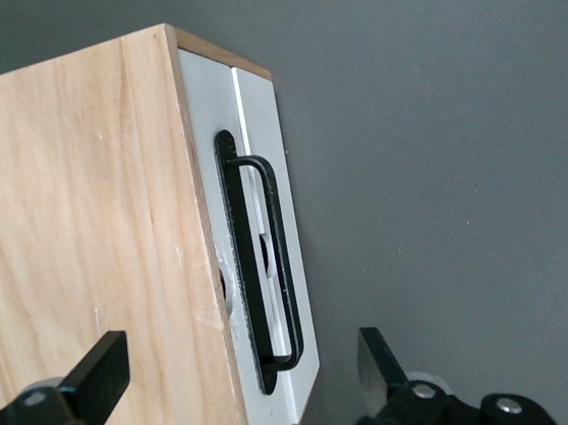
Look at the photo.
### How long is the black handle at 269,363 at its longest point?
It's about 16.6 cm long.

